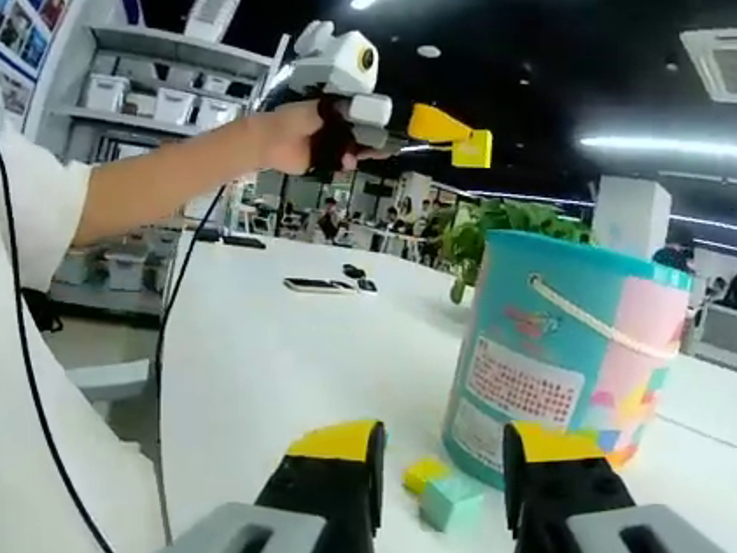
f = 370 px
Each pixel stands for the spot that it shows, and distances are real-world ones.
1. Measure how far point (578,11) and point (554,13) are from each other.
It's about 0.20 m.
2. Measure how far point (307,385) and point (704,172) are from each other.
It's about 5.48 m.
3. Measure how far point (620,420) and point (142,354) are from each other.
It's about 2.18 m.
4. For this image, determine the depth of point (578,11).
Around 1.76 m.
